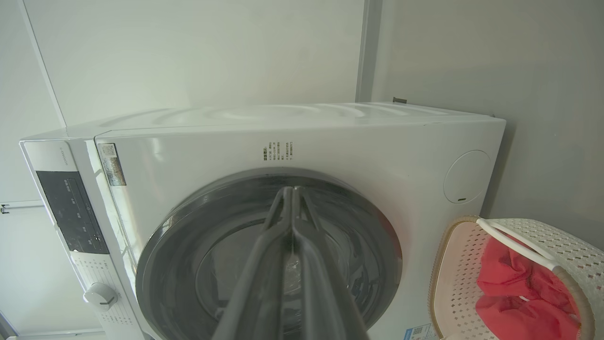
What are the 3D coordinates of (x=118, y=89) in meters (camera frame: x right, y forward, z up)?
(-0.701, 0.873, 0.375)

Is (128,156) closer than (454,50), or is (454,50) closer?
(128,156)

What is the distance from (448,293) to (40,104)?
1.457m

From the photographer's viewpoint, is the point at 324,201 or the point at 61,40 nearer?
the point at 324,201

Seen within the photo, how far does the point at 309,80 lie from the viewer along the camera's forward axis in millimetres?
956

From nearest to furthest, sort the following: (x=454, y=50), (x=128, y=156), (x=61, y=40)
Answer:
1. (x=128, y=156)
2. (x=454, y=50)
3. (x=61, y=40)

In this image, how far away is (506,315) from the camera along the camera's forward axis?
362 mm

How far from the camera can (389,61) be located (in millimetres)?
878

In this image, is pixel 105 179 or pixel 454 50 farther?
pixel 454 50

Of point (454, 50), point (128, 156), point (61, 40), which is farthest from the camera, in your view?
point (61, 40)

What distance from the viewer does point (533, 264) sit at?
351mm

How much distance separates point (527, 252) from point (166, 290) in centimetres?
54.6

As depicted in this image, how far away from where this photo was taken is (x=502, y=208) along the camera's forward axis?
46.5 cm

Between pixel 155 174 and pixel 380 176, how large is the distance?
14.62 inches

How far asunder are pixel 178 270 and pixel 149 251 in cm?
5.9

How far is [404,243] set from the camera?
0.475m

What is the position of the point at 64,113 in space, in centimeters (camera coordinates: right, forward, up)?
(-92.8, 87.5, 29.2)

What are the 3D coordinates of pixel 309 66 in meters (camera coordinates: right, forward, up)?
(0.028, 0.932, 0.485)

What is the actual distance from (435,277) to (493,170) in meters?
0.255

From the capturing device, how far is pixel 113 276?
18.43 inches

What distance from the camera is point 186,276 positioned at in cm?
42.1

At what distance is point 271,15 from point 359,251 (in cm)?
87.6

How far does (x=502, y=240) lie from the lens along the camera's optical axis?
1.052 feet
